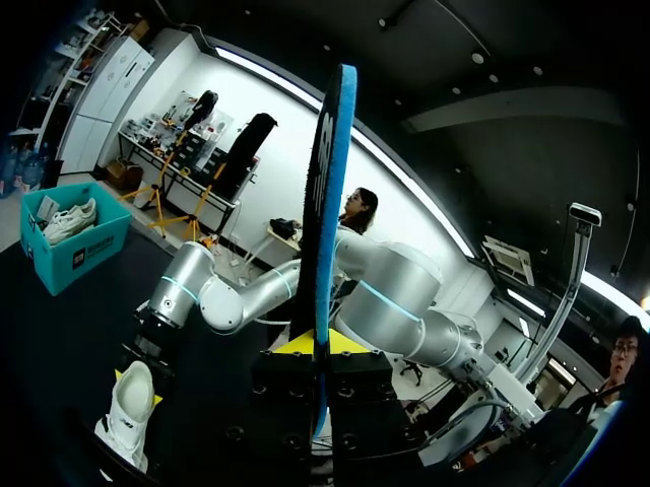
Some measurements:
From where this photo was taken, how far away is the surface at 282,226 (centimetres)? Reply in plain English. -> The distance between the lens and the surface at 282,226 is 271.0 cm.
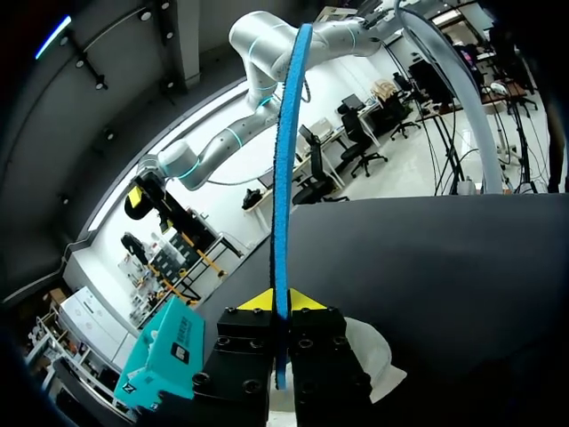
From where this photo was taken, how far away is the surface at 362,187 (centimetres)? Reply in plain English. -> The distance between the lens and the surface at 362,187 is 248.1 cm.
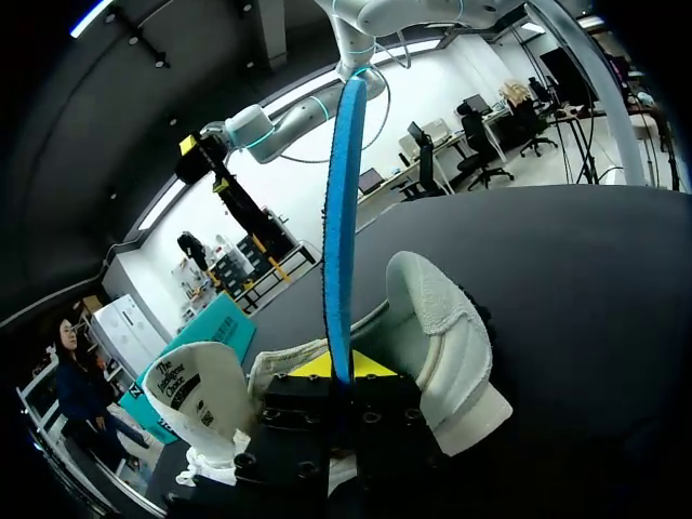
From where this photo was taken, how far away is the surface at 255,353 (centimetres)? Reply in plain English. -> The distance between the lens and the surface at 255,353 is 48.9 cm.
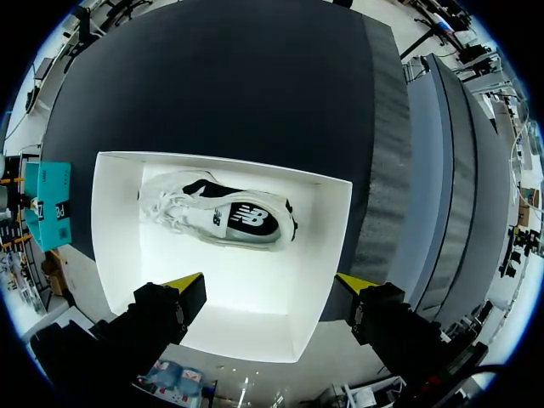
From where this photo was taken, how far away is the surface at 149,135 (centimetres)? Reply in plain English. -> The distance between the lens and the surface at 149,135 is 30.8 cm.
